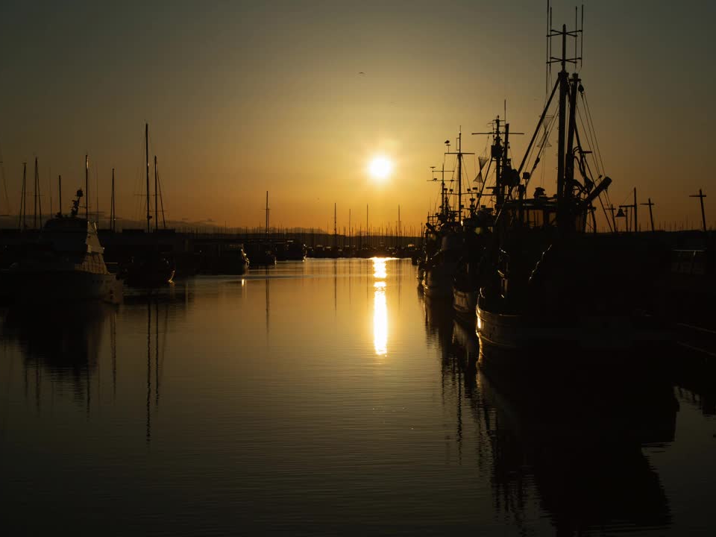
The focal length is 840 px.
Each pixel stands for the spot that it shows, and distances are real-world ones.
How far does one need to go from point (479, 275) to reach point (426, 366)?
1627 cm

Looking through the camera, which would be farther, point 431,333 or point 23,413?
point 431,333

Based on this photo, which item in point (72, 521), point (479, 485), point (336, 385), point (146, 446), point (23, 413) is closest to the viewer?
point (72, 521)

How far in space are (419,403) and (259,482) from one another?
815cm

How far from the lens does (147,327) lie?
40380 mm

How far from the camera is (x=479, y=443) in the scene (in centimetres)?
1676

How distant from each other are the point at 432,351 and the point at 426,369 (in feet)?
16.6

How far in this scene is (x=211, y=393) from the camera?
2226 centimetres

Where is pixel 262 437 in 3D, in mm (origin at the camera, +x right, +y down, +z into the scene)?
(-1914, 3403, 16866)

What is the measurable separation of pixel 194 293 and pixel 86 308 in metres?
18.9

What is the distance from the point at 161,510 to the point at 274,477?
89.1 inches

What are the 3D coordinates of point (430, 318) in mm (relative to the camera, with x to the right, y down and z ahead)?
(4133, 2864, 47548)

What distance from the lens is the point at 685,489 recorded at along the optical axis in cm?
1375

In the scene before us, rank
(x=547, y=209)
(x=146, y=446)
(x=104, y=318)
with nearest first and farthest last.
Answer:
1. (x=146, y=446)
2. (x=547, y=209)
3. (x=104, y=318)

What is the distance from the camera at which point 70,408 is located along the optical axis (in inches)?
790

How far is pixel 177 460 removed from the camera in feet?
49.4

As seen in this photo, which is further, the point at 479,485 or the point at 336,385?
the point at 336,385

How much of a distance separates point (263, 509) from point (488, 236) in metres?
33.6

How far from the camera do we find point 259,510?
39.6ft

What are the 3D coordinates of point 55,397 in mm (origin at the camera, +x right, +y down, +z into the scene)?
(-7741, 3315, 21465)

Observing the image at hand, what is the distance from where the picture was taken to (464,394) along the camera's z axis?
74.3 feet

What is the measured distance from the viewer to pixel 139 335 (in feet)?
120
